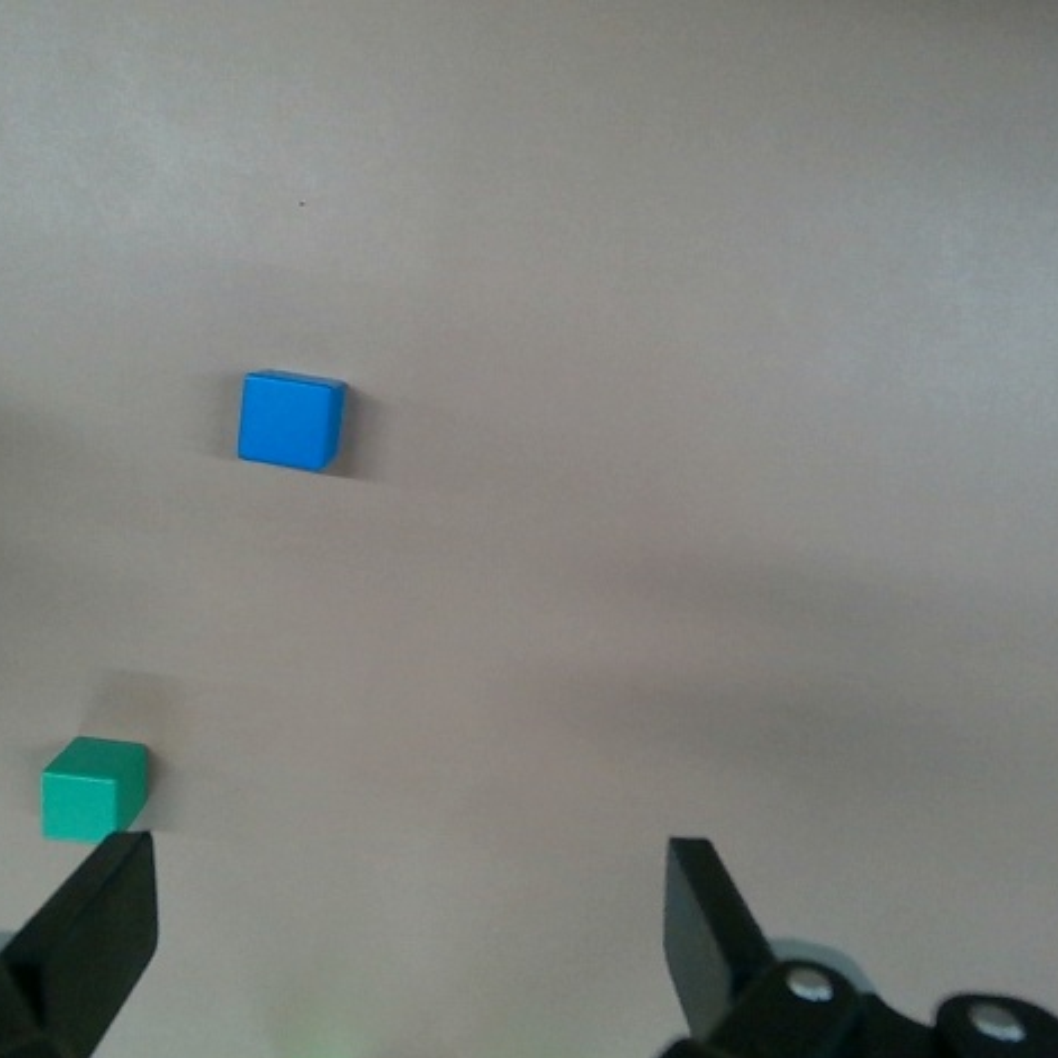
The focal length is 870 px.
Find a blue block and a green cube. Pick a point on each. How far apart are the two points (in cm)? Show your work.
Blue block: at (288, 427), depth ≈ 49.0 cm
Green cube: at (95, 785), depth ≈ 55.4 cm
Offset in the image plane ≈ 26.0 cm
Depth offset = 55.4 − 49.0 = 6.4 cm
Distance = √(offset in the image plane² + depth offset²) = √(26.0² + 6.4²) = 26.8 cm
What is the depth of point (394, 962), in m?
0.638
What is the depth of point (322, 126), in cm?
50.1
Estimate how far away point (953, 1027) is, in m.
0.097
